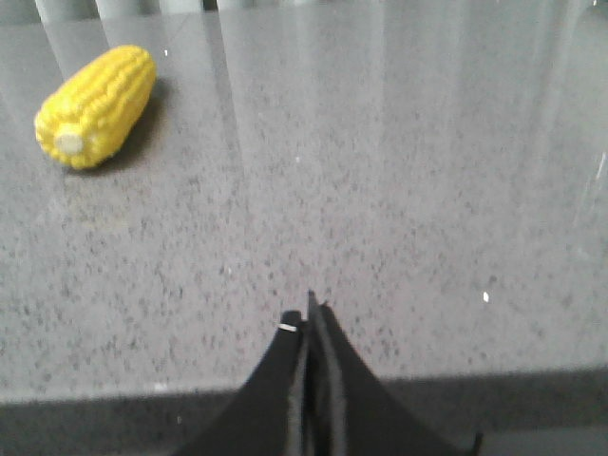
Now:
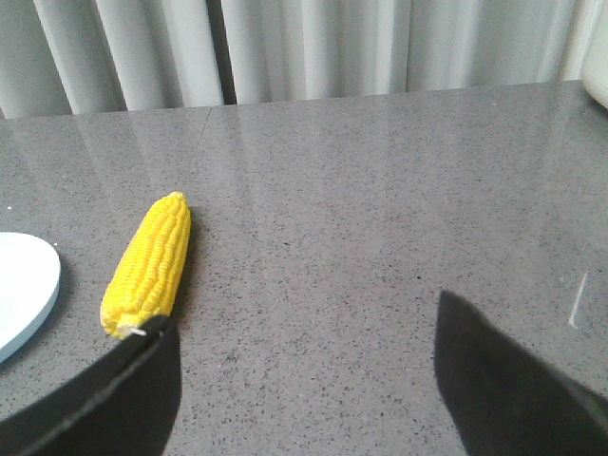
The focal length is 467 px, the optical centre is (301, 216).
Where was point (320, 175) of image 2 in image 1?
[307, 51]
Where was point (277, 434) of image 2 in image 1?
[243, 237]
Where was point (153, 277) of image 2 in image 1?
[100, 90]
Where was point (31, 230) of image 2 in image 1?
out of view
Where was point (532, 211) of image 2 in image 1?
[545, 65]
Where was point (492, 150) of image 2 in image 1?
[498, 27]
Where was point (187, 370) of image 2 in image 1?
[139, 192]
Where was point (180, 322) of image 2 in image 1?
[136, 156]
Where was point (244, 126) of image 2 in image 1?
[225, 23]
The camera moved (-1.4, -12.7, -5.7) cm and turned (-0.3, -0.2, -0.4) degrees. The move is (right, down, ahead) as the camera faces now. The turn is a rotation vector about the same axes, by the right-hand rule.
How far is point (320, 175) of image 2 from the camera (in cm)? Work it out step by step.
Same point in image 1: (307, 51)
Lens distortion: small
Corrected for the turn = (307, 51) rotated by (0.3, 0.2, 0.4) degrees = (310, 48)
Shift in y = 48 - 175 = -127 px
Pixels from centre = 48 - 216 = -168 px
Depth = (focal length · move down - pixels from centre · move ahead) / shift = (467 · (-12.7) - (-168) · (-5.7)) / (-127) = (-5930.9 - 957.6) / (-127) = -6888.5 / (-127) = 54.2 cm
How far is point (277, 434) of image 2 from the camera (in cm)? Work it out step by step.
Same point in image 1: (243, 237)
Lens distortion: small
Corrected for the turn = (243, 237) rotated by (0.3, 0.2, 0.4) degrees = (245, 234)
Shift in y = 234 - 434 = -200 px
Pixels from centre = 234 - 216 = 18 px
Depth = (focal length · move down - pixels from centre · move ahead) / shift = (467 · (-12.7) - 18 · (-5.7)) / (-200) = (-5930.9 - (-102.6)) / (-200) = -5828.3 / (-200) = 29.1 cm
